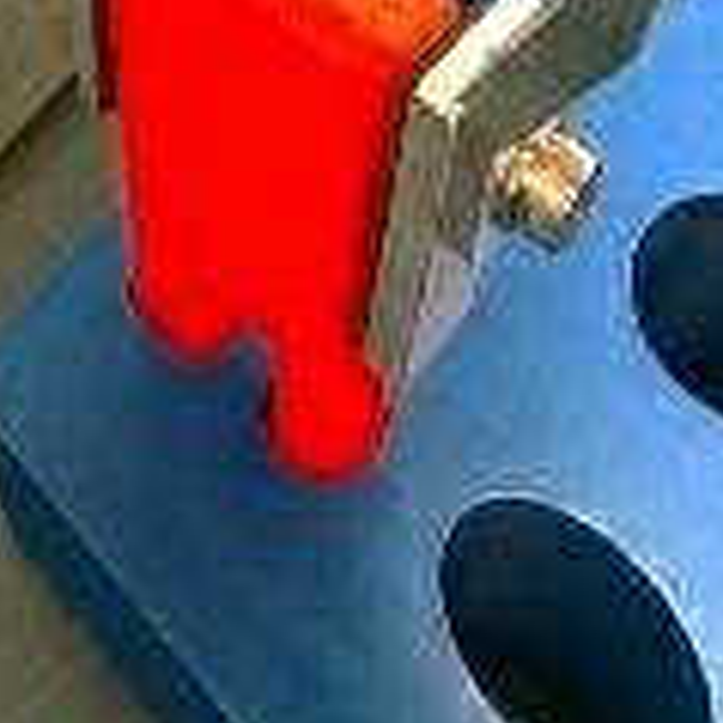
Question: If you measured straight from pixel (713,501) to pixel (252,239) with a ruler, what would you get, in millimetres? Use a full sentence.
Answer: The distance from pixel (713,501) to pixel (252,239) is 83 millimetres.

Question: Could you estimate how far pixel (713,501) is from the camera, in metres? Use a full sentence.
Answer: The camera is separated from pixel (713,501) by 0.167 metres.

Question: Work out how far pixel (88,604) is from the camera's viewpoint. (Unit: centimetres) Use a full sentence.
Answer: The range from the camera to pixel (88,604) is 18.5 centimetres.

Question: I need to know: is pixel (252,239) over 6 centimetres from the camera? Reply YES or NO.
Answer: YES

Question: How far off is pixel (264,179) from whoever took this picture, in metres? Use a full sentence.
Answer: The z-distance from the camera to pixel (264,179) is 0.132 metres.

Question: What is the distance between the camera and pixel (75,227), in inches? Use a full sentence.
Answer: The estimated depth of pixel (75,227) from the camera is 10.1 inches.

